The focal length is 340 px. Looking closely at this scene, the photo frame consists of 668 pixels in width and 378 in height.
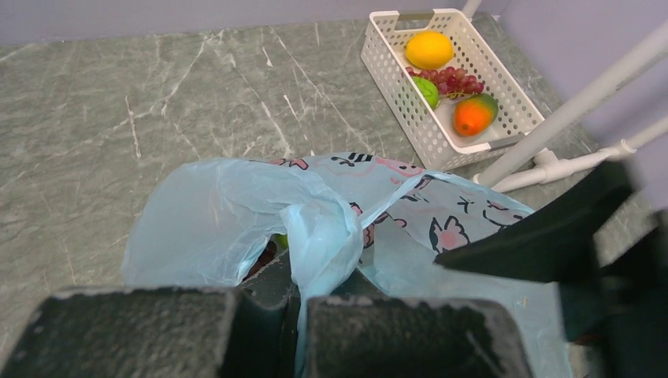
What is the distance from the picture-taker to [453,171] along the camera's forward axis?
55.8cm

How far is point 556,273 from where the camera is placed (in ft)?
0.685

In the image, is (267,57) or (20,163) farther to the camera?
(267,57)

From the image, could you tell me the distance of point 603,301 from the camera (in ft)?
0.556

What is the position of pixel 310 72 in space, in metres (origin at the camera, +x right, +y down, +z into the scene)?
(-0.038, -0.205, 0.584)

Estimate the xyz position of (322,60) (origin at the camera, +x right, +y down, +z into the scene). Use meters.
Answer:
(-0.019, -0.233, 0.605)

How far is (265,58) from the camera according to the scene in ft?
1.879

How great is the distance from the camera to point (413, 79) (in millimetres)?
547

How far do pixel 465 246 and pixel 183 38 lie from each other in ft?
1.780

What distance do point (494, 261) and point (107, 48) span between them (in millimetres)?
583

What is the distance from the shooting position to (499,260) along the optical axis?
0.690 feet

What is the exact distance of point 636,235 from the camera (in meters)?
0.601

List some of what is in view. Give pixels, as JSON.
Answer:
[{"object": "bag", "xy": [319, 236]}]

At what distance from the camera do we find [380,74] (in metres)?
0.585

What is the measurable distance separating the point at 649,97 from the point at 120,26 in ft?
3.064

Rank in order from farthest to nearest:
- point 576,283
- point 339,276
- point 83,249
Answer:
point 83,249 → point 576,283 → point 339,276

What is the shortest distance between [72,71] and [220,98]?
7.84 inches

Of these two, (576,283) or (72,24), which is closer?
(576,283)
